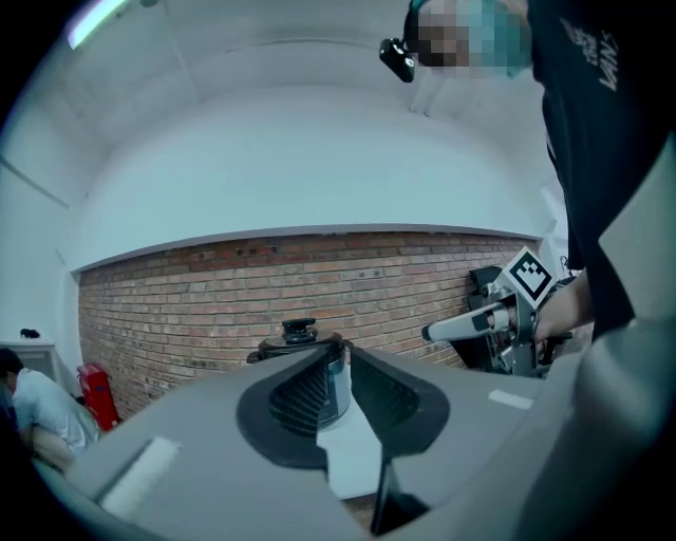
Compared with the surface at (362, 198), is the cooker @ (299, 336) farther from the camera?
no
I need the actual distance from the surface at (362, 198) to the cooker @ (299, 336), not the on-screen one. (Unit: mm) Roughly is fine. Don't use digits.
six hundred ninety-eight millimetres
Could you estimate how far the surface at (299, 296) is from the camera? (Unit: mm) Roughly is fine. Don't use digits.
seven hundred seventy-one millimetres
